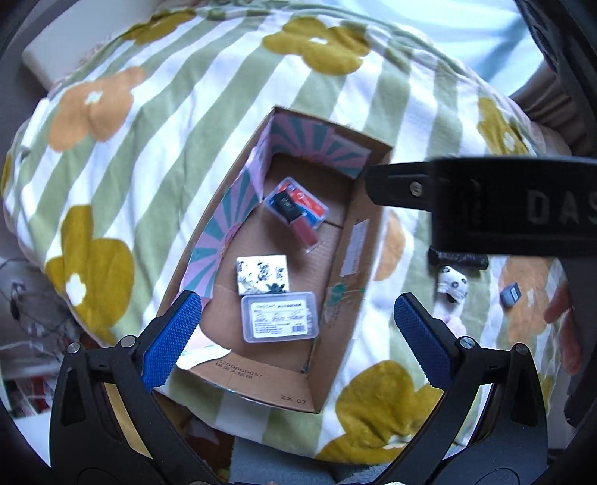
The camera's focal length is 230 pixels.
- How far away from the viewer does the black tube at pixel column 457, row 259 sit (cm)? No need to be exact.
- 32 cm
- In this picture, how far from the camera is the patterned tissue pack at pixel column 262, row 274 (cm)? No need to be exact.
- 29 cm
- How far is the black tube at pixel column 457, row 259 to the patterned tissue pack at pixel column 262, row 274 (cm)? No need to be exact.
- 32 cm
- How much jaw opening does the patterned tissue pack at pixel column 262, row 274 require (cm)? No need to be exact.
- 7 cm
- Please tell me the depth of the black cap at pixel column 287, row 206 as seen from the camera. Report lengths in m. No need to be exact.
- 0.30 m
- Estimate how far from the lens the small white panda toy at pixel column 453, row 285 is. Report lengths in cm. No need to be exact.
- 31 cm
